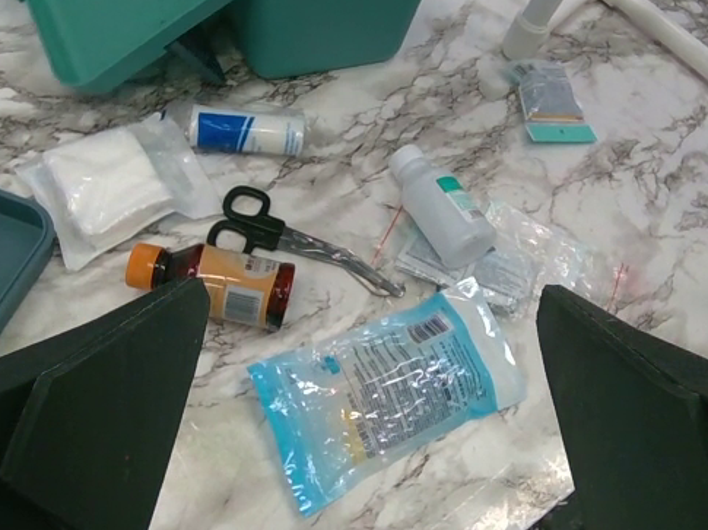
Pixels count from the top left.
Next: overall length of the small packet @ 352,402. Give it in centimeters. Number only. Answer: 17.2
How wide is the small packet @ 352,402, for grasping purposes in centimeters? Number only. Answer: 8.5
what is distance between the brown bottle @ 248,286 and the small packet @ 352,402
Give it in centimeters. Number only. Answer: 9.8
